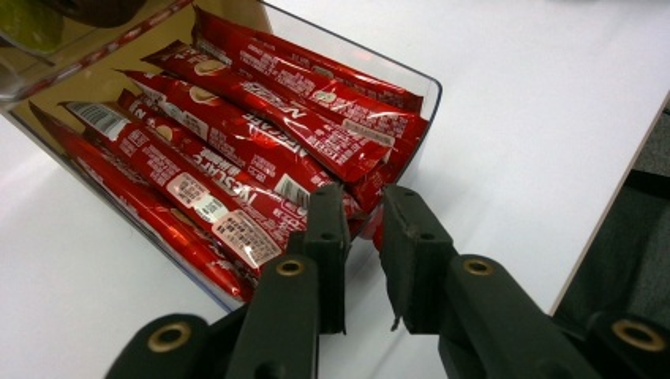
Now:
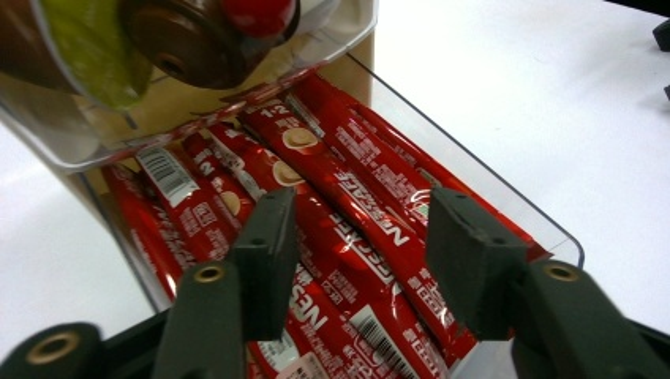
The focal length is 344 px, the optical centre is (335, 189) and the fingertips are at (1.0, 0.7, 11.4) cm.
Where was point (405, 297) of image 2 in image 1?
[310, 156]
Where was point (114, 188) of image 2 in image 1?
[53, 132]
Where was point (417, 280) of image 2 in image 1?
[314, 138]
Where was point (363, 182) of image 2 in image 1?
[268, 88]
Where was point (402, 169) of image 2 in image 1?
[298, 70]
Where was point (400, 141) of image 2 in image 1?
[295, 50]
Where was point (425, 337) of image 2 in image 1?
[329, 179]
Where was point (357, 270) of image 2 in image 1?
[271, 149]
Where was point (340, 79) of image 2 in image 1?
[241, 18]
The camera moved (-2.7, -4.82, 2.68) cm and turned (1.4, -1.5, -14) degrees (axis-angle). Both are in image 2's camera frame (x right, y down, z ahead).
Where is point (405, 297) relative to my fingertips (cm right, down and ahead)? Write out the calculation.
Same point in image 1: (310, 156)
Lens distortion: small
Without the rotation = (310, 156) rotated by (-1.4, 1.5, 14) degrees = (327, 160)
Parallax in y = 160 - 297 = -137 px
Pixels from centre = 160 - 189 = -29 px
Depth = (focal length * move down - pixels from centre * move ahead) / parallax = (344 * (-4.82) - (-29) * 2.68) / (-137) = (-1658.08 - (-77.72)) / (-137) = -1580.36 / (-137) = 11.5 cm
Right of the camera = (x - centre x) * depth / focal length = (405 - 335) * 11.5 / 344 = 2.3 cm
Down from the camera = (y - centre y) * depth / focal length = (297 - 189) * 11.5 / 344 = 3.6 cm
From the fingertips = (right, down, depth) - fingertips = (2.3, 3.6, 11.5) - (1.0, 0.7, 11.4) = (1.3, 2.9, 0.1) cm
Between the fingers? no
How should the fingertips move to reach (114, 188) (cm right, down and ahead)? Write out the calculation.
Same point in image 1: (53, 132)
Lens distortion: small
Without the rotation = (53, 132) rotated by (-1.4, 1.5, 14) degrees = (90, 78)
Parallax in y = 78 - 188 = -110 px
Pixels from centre = 78 - 189 = -111 px
Depth = (focal length * move down - pixels from centre * move ahead) / parallax = (344 * (-4.82) - (-111) * 2.68) / (-110) = (-1658.08 - (-297.48)) / (-110) = -1360.6 / (-110) = 12.4 cm
Right of the camera = (x - centre x) * depth / focal length = (114 - 335) * 12.4 / 344 = -8.0 cm
Down from the camera = (y - centre y) * depth / focal length = (188 - 189) * 12.4 / 344 = 0.0 cm
From the fingertips = (right, down, depth) - fingertips = (-8.0, 0.0, 12.4) - (1.0, 0.7, 11.4) = (-9.0, -0.7, 1.0) cm
Between the fingers? no
